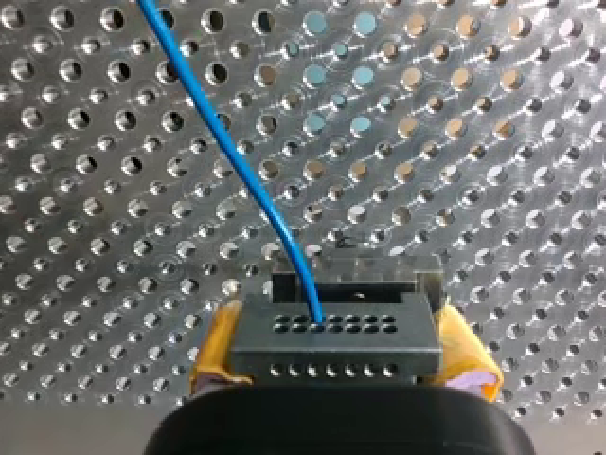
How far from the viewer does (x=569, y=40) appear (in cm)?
22.4

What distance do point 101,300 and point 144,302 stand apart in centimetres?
2.2

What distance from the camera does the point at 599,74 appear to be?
0.228 meters

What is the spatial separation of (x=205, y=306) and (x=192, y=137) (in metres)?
0.085

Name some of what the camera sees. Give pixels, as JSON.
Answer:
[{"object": "blue cable", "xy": [220, 143]}, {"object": "small dark block", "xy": [355, 268]}, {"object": "dark connector", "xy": [336, 332]}]

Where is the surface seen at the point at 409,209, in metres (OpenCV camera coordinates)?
(0.049, -0.008, 0.258)

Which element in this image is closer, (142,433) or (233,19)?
(233,19)

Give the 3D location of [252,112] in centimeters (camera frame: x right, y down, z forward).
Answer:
(-2.1, -4.9, 24.5)

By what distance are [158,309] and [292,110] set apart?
0.399 feet

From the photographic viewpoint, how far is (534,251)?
0.856ft

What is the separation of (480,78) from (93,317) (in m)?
0.216

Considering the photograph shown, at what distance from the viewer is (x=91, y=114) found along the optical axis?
0.823 ft

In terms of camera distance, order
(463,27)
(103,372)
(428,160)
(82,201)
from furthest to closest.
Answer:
1. (103,372)
2. (82,201)
3. (428,160)
4. (463,27)

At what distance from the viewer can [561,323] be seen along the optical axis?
27.5 centimetres

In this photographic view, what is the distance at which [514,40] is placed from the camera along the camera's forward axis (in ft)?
0.741

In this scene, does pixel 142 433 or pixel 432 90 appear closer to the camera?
pixel 432 90

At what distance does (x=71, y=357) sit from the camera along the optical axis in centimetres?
30.3

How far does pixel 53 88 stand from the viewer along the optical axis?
0.248m
